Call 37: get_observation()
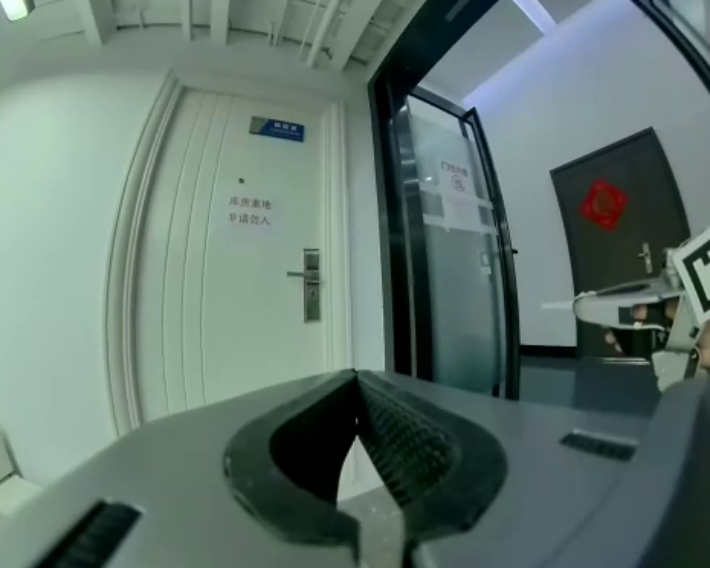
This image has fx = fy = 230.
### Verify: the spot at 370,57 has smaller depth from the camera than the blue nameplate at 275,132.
no

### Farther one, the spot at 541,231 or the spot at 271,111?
the spot at 541,231

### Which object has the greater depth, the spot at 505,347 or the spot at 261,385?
the spot at 505,347

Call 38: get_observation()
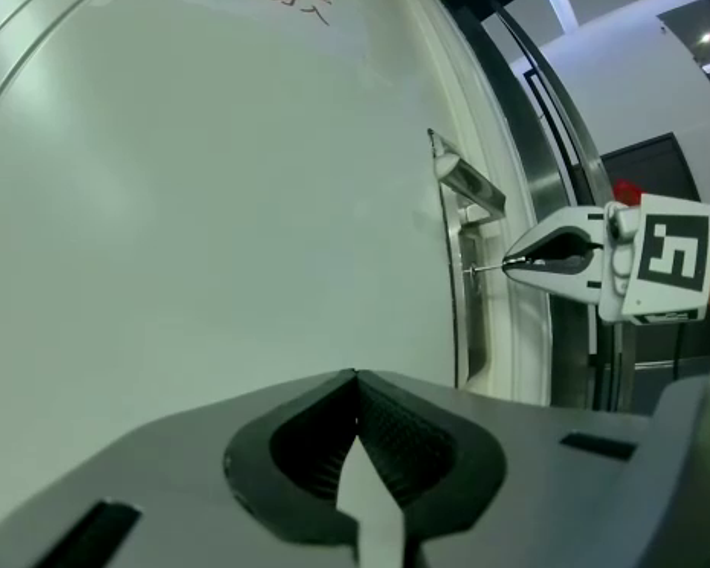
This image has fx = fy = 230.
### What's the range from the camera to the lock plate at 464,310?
25 centimeters

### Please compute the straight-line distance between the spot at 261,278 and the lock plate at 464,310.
21 centimeters

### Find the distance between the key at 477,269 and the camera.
27 centimeters

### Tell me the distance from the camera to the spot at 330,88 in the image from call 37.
128 centimeters

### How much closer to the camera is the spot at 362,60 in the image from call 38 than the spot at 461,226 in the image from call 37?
111 centimeters

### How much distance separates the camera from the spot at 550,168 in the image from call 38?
44 centimeters

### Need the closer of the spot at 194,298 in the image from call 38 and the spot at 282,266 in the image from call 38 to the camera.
the spot at 194,298 in the image from call 38

